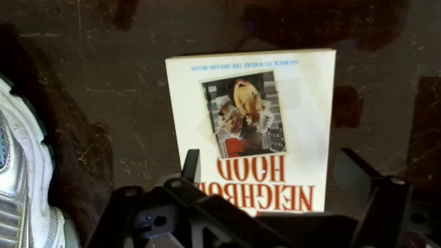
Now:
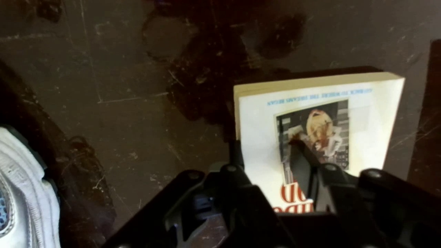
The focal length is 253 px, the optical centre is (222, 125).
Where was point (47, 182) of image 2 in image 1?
[45, 145]
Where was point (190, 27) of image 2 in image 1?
[153, 38]
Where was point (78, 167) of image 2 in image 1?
[69, 139]
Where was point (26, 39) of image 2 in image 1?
[43, 36]
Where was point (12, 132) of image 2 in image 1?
[25, 102]
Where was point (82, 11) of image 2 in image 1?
[79, 19]
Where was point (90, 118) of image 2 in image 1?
[80, 101]
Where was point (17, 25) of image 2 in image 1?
[39, 26]
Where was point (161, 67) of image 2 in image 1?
[131, 68]
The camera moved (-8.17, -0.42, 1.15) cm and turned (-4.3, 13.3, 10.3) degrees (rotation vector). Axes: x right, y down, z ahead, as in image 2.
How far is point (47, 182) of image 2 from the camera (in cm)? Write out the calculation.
In image 1: (45, 145)
Lens distortion: small
Corrected for the turn = (45, 145) rotated by (4.3, -13.3, -10.3) degrees = (-52, 172)
Disparity in x = -52 - 47 = -99 px
Pixels from centre = -52 - 222 = -274 px
Depth = (focal length × move right - pixels from centre × move ahead) / disparity = (253 × (-8.17) - (-274) × 1.15) / (-99) = (-2067.01 - (-315.1)) / (-99) = -1751.91 / (-99) = 17.7 cm
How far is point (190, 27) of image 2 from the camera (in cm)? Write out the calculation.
In image 1: (153, 38)
Lens distortion: small
Corrected for the turn = (153, 38) rotated by (4.3, -13.3, -10.3) degrees = (62, 27)
Disparity in x = 62 - 190 = -128 px
Pixels from centre = 62 - 222 = -160 px
Depth = (focal length × move right - pixels from centre × move ahead) / disparity = (253 × (-8.17) - (-160) × 1.15) / (-128) = (-2067.01 - (-184)) / (-128) = -1883.01 / (-128) = 14.7 cm
